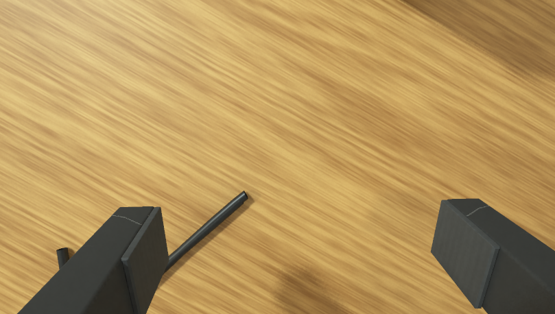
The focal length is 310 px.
What's the depth of the spot at column 396, row 50 in this frame?
a: 21 mm
b: 74 mm
c: 40 mm
d: 138 mm
Answer:
d: 138 mm
How far away from the viewer does the spot at column 234, row 304 sit?
a: 500 mm
b: 940 mm
c: 266 mm
d: 141 mm
Answer:
d: 141 mm
Distance, the spot at column 252, row 247 to the spot at column 234, row 304?
Answer:
28 mm
The spot at column 252, row 247 — depth?
a: 141 mm
b: 237 mm
c: 401 mm
d: 677 mm
Answer:
a: 141 mm
